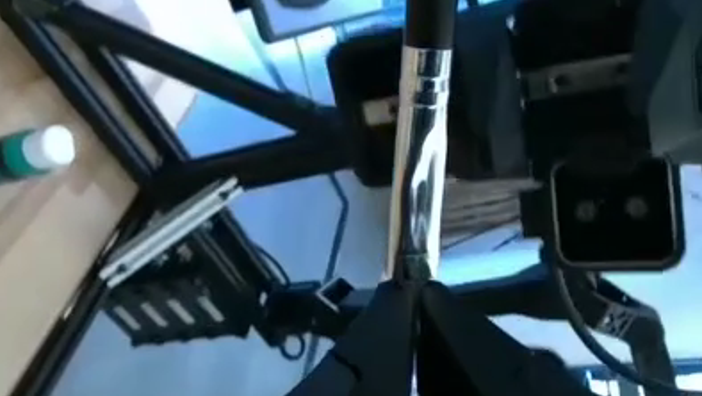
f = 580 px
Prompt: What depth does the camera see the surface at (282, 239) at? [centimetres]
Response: 257.0

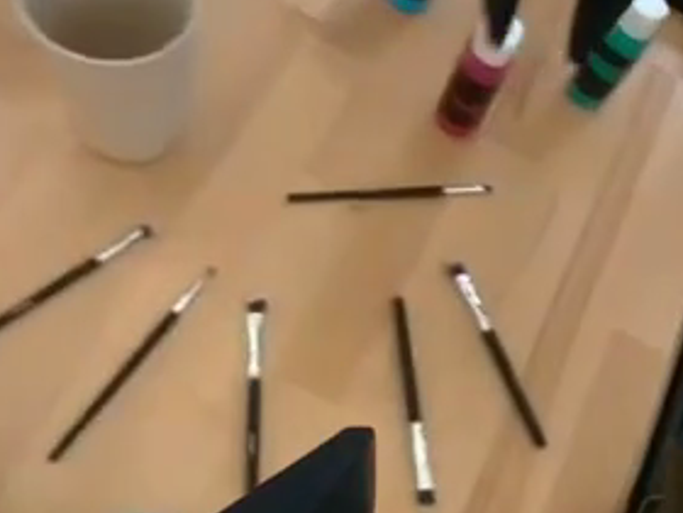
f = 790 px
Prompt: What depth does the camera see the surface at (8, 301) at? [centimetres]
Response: 47.5

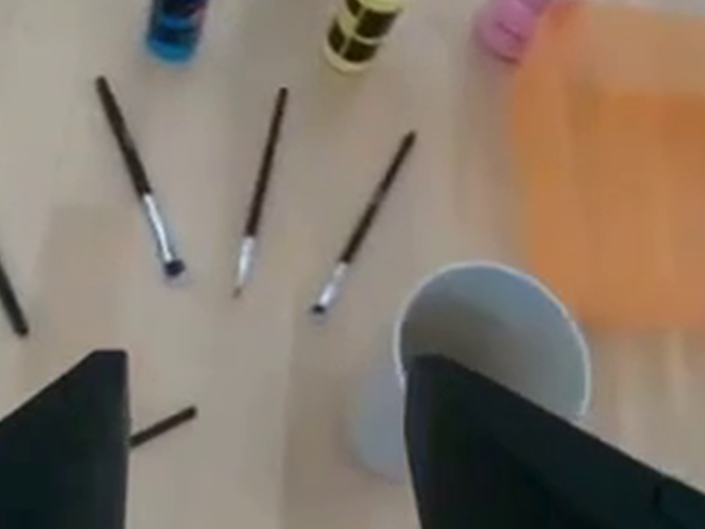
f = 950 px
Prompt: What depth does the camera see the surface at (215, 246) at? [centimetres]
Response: 52.8

